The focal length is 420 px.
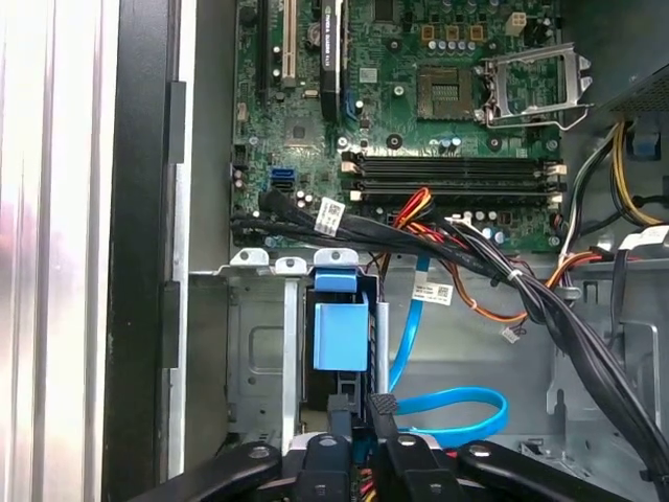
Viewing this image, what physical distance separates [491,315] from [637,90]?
167 mm

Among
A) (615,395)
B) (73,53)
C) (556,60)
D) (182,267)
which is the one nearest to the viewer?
(182,267)

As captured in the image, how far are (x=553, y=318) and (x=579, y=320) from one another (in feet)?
0.042

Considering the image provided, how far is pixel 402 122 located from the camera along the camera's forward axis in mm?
311

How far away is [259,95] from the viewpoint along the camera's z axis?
311mm

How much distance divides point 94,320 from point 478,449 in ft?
1.019

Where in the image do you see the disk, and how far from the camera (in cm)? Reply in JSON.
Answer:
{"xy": [340, 335], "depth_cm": 16.3}

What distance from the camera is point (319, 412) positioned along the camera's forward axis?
16.6cm

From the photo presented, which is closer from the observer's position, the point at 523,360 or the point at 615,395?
the point at 615,395

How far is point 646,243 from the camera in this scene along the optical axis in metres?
0.223

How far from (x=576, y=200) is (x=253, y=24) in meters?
0.276

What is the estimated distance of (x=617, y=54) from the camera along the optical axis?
10.18 inches

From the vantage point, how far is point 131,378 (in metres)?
0.146

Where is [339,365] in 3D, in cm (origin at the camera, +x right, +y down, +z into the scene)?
(0.3, 4.3, 16.2)

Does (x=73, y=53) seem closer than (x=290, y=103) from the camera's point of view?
No

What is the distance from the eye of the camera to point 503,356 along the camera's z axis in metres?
0.318

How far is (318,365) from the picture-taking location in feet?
0.532

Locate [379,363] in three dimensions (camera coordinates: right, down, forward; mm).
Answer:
(20, 45, 172)
